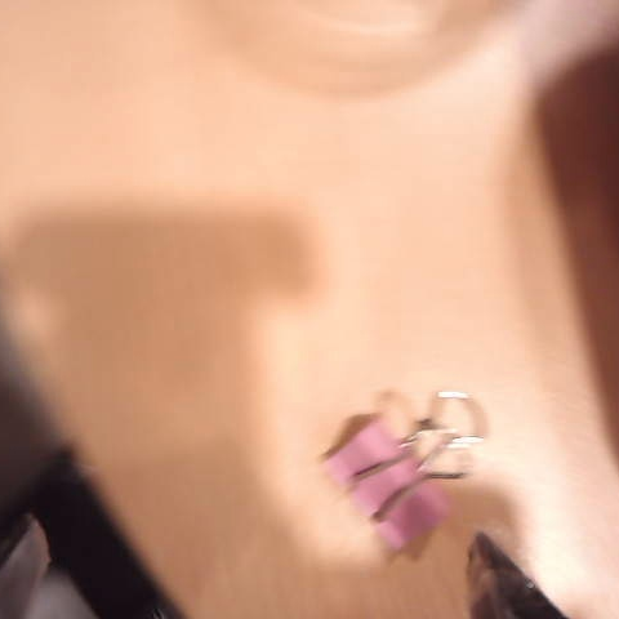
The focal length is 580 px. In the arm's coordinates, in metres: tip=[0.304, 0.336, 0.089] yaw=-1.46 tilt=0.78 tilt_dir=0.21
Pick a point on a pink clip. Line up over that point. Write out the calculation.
Pink clip: at (408, 503)
Spot straight below the gripper: (289, 505)
Offset right in the image ≈ 0.028 m
Offset up in the image ≈ 0.001 m
Image right, in the arm's axes = (cos(yaw), sin(yaw)) = (cos(-1.46), sin(-1.46)) = (0.111, -0.994)
Image up, in the arm's axes = (-sin(yaw), cos(yaw)) = (0.994, 0.111)
Move = offset right × image right + offset up × image up = 0.028 × (0.111, -0.994) + 0.001 × (0.994, 0.111) = (0.004, -0.028) m
Target = tip + move = (0.304, 0.336) + (0.004, -0.028) = (0.308, 0.308) m
Distance to move = √(0.004² + (-0.028)²) = 0.028 m
Lined up before the move (within 0.02 m)? 0.028 ≥ 0.02, so no
